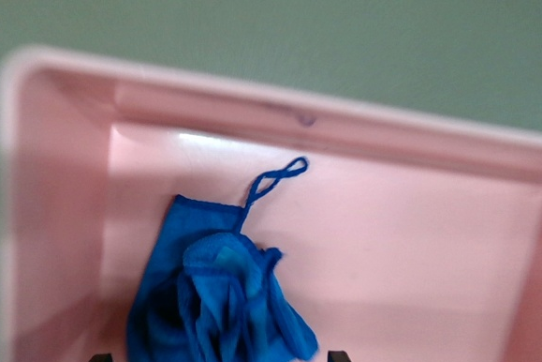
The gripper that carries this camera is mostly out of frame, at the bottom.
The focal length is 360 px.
**how far sideways is the box at <405, 233> from the tool tip
In centimetres, please. Round it. Return JSON. Positive means right.**
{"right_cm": 12}

**Where along the depth axis is the box at <405, 233>, counting from the camera (centimetres)? Round it. Return JSON.**
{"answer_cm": 25}

**Robot, how far up or down in your own frame do you need to shift to line up with the box at <405, 233> (centimetres)? Round it. Return JSON. Positive means down.**
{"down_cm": -4}

